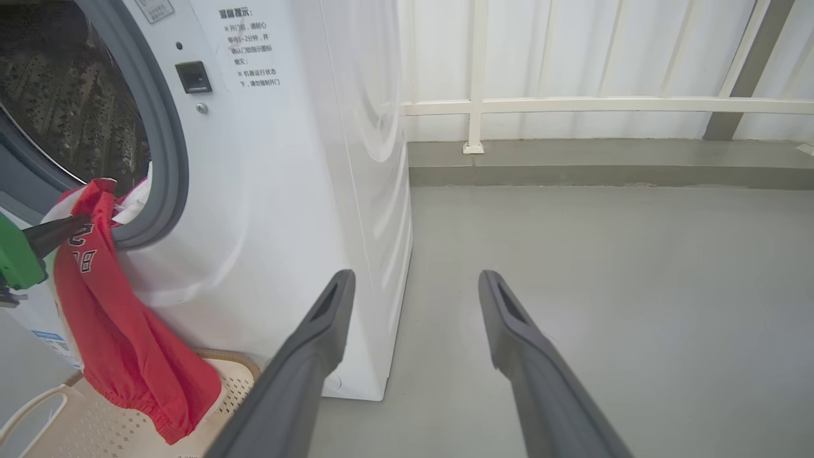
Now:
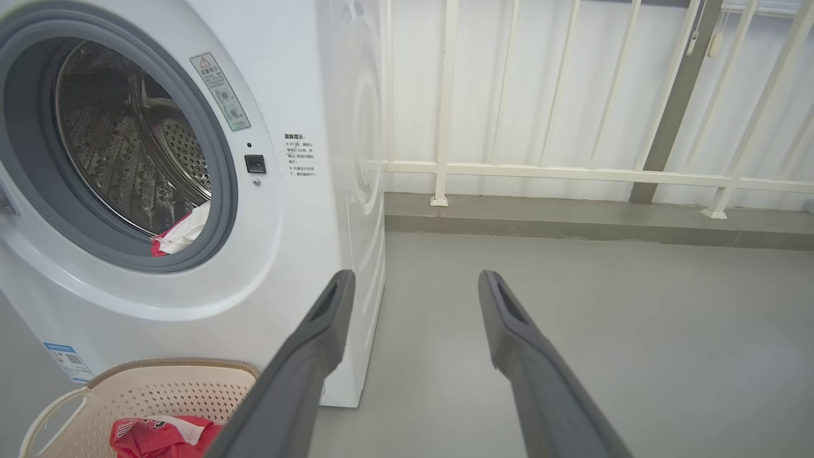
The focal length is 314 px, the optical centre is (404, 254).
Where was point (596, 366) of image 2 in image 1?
[681, 346]
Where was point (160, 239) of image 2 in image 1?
[116, 206]
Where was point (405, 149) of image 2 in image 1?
[430, 87]
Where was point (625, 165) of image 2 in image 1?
[704, 91]
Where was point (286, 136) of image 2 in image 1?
[222, 14]
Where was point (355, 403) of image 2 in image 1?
[378, 396]
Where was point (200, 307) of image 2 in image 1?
[175, 289]
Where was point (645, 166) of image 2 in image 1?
[732, 91]
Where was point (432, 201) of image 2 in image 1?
[465, 148]
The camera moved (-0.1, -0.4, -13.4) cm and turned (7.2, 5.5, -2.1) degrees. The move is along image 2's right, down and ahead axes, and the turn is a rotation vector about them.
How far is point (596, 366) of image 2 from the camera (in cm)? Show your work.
In image 1: (681, 346)
Lens distortion: too large to triangulate
Estimated depth ≈ 67.3 cm
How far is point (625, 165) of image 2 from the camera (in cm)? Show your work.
In image 1: (704, 91)
Lens distortion: too large to triangulate
Estimated depth ≈ 125.0 cm
